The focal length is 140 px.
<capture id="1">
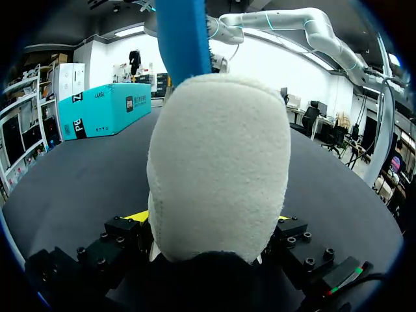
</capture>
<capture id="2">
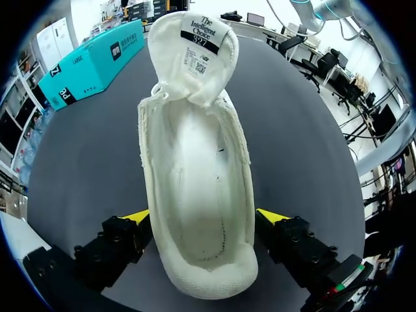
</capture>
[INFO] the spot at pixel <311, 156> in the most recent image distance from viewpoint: 8.2 in
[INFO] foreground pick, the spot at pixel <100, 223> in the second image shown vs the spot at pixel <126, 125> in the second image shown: the spot at pixel <100, 223> in the second image shown
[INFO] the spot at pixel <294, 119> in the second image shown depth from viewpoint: 9.6 in
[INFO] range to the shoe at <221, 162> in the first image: 1.8 in
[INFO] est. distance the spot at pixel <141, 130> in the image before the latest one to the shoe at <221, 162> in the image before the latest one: 15.6 in
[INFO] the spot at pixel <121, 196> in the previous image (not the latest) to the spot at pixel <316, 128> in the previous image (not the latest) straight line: 189.6 in
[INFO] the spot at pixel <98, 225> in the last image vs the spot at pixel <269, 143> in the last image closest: the spot at pixel <98, 225> in the last image
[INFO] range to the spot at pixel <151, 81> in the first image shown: 92.6 in
